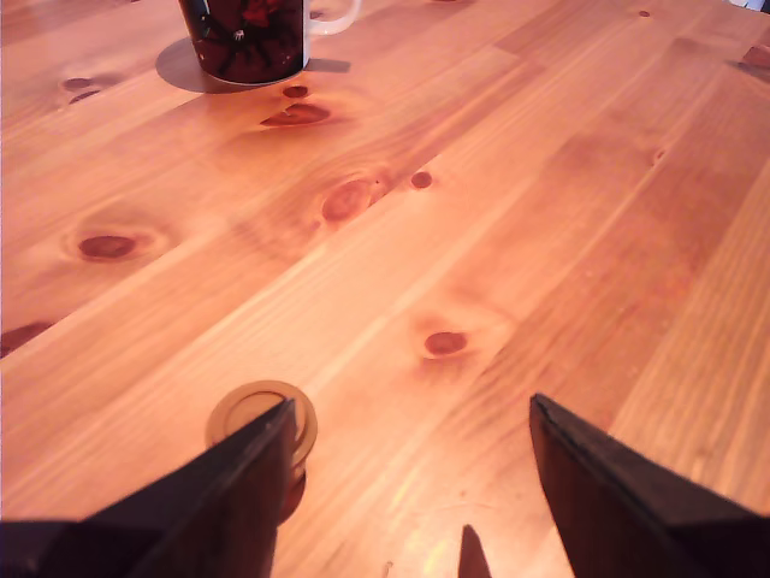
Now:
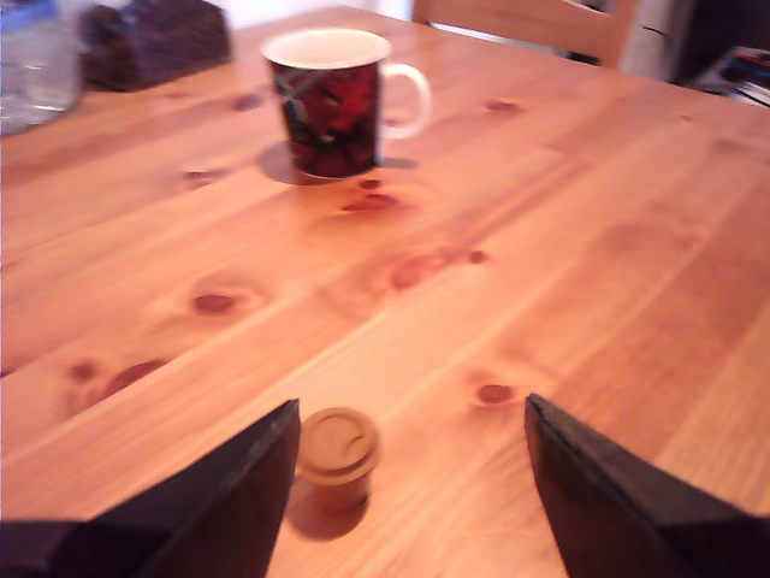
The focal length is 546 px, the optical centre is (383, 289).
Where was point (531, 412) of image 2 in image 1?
on the gripper
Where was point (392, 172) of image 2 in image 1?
[321, 77]
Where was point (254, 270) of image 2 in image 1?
[158, 202]
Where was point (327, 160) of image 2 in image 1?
[241, 62]
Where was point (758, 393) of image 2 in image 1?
[725, 326]
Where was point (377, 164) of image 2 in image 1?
[303, 67]
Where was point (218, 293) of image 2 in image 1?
[113, 233]
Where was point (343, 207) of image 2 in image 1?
[264, 121]
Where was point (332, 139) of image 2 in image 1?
[242, 34]
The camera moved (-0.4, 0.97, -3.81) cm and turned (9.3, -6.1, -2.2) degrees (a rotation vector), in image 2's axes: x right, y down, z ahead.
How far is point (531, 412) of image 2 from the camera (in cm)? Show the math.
Match in image 1: it moves with the camera, so can't triangulate
Depth by eye ≈ 12.4 cm
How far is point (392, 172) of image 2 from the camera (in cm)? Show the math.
Match in image 1: (321, 77)
Lens distortion: small
With the camera's turn undone = (321, 77) rotated by (-9.3, 6.1, 2.2) degrees = (387, 174)
Disparity in x = 387 − 392 = -5 px, too small to triangulate
Depth by eye ≈ 39.7 cm
